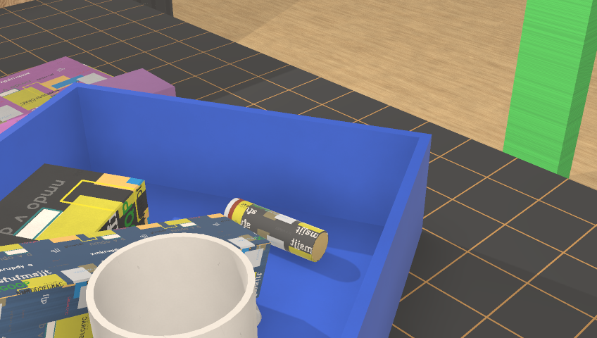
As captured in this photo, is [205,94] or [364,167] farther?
[205,94]

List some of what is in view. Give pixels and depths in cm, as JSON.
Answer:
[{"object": "battery", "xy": [279, 229], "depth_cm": 46.9}]

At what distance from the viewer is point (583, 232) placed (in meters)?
0.500

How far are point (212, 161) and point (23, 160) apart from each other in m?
0.125

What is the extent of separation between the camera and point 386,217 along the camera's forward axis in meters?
0.498

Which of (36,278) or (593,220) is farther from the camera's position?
(593,220)

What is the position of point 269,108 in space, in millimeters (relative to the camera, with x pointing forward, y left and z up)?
(666, 26, 55)

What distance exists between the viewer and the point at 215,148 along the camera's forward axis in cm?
51.5

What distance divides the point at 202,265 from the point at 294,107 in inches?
13.59

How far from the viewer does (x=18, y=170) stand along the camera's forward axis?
0.479 m

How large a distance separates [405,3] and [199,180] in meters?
2.811

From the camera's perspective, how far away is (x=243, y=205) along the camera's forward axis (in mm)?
487

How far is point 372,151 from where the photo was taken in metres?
0.476

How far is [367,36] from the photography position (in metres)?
2.861

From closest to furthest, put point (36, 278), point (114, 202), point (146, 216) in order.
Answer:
1. point (36, 278)
2. point (114, 202)
3. point (146, 216)

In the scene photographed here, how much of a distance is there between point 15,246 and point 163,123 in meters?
0.199

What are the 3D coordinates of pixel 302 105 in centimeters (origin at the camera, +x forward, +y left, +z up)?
(67.1, -0.4, 5.8)

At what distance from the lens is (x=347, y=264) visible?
1.530 feet
